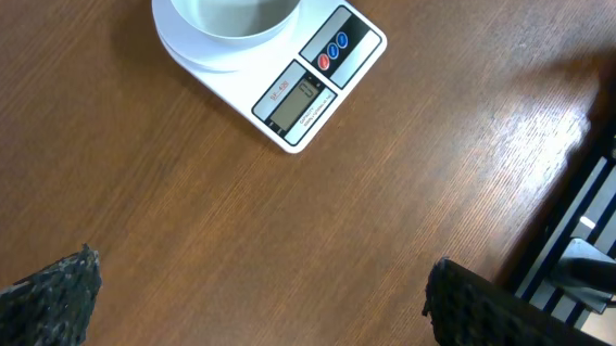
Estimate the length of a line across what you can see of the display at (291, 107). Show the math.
Actual size ≈ 5.1 cm
Endpoints: (278, 124), (312, 84)
Apparent size = √((312 - 278)² + (124 - 84)²) = 52 px
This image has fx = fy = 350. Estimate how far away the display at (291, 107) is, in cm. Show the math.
Distance from the camera = focal length · actual size / apparent size = 350 · 5.1 / 52 = 34.3 cm
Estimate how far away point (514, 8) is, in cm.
36.5
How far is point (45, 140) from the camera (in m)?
0.364
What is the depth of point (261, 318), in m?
0.331
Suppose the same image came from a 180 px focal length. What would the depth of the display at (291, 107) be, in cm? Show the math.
Distance from the camera = focal length · actual size / apparent size = 180 · 5.1 / 52 = 17.7 cm
